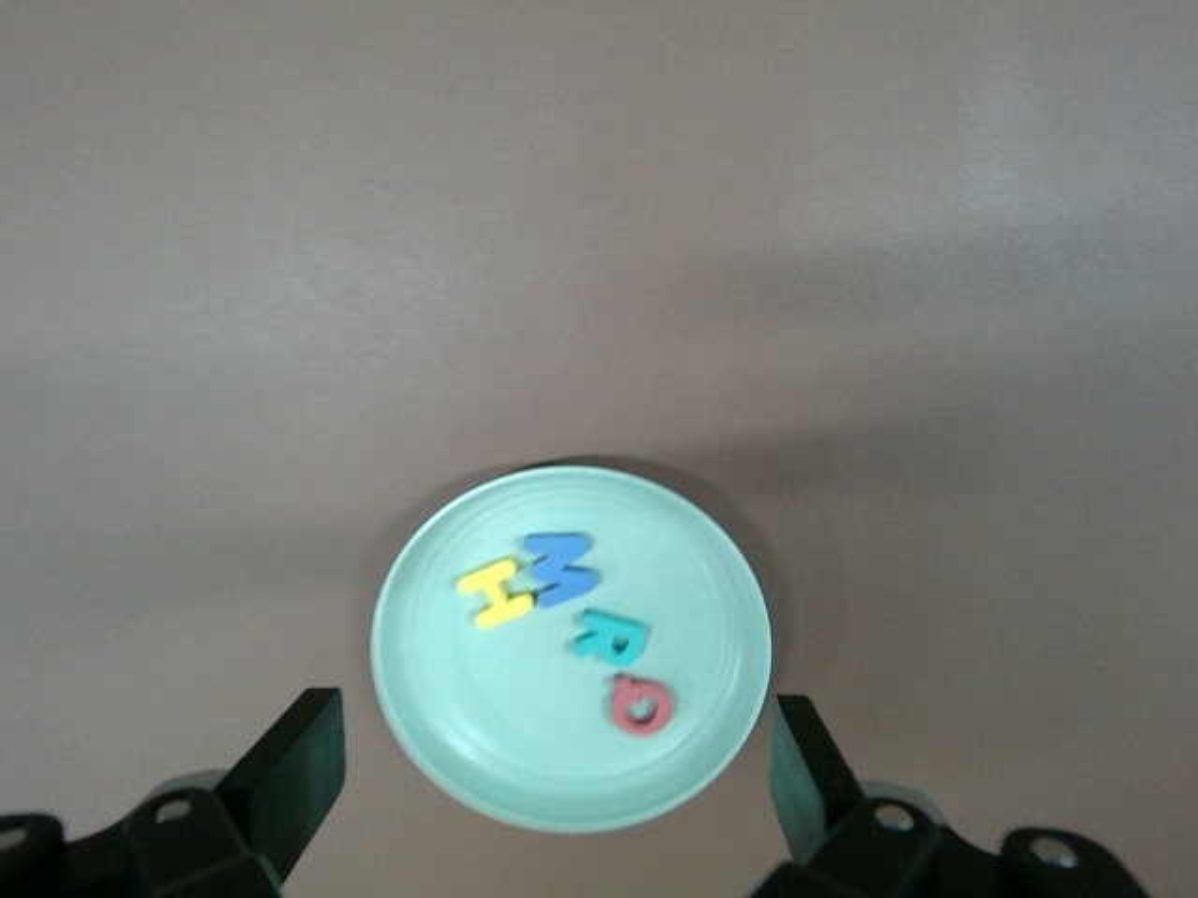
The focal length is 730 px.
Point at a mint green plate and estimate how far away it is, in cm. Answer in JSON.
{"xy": [496, 709], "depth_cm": 39.3}
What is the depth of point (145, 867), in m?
0.092
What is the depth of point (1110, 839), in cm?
41.8
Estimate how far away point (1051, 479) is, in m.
0.371
